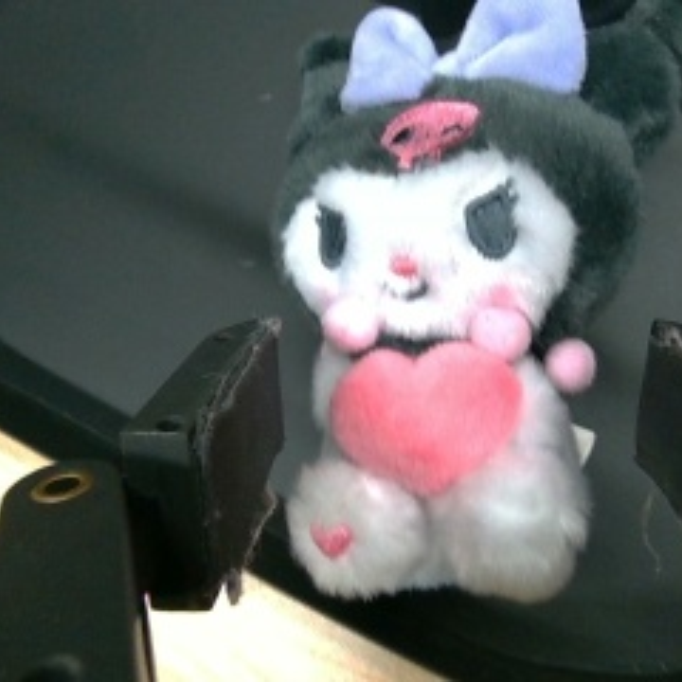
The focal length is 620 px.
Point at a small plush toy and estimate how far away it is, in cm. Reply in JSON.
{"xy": [456, 217], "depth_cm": 10.8}
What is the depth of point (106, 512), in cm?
6.1
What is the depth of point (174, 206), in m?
0.166
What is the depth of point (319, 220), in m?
0.117
